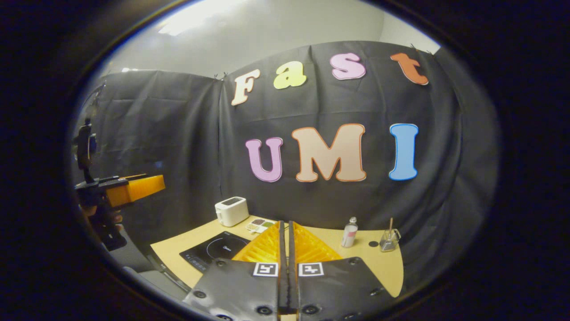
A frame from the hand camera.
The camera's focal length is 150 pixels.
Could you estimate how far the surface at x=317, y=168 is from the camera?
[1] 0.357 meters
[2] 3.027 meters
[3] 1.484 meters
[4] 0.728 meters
[4] 0.728 meters
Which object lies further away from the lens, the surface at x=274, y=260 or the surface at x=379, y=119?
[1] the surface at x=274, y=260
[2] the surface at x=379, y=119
[2] the surface at x=379, y=119
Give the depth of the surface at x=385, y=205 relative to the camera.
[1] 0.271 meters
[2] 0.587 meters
[2] 0.587 meters
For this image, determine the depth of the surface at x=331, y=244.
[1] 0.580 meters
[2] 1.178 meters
[1] 0.580 meters
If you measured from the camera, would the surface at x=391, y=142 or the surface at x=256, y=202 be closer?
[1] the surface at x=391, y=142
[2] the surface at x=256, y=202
[1] the surface at x=391, y=142
